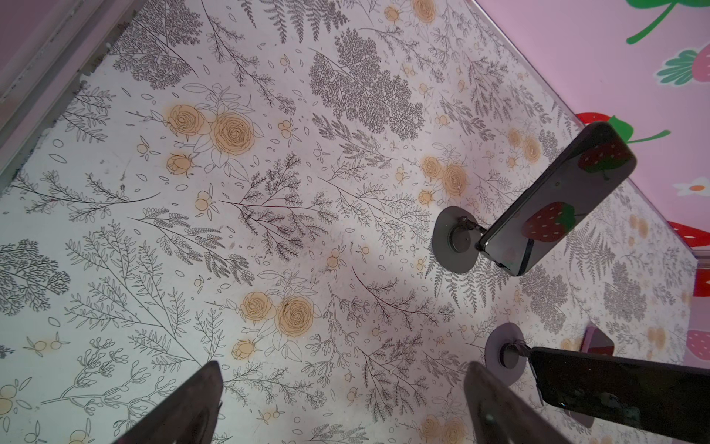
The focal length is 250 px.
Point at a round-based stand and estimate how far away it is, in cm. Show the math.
Pixel: (455, 241)
Opposite edges: (451, 270), (461, 208)
Apparent size = √((461 - 451)² + (270 - 208)²) = 63 px
Actual size ≈ 8.0 cm
Depth = focal length · actual size / apparent size = 250 · 8.0 / 63 = 31.7 cm
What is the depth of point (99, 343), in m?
0.199
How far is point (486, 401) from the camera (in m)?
0.075
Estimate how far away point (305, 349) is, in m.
0.254
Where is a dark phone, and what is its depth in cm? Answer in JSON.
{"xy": [634, 384], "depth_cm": 23.6}
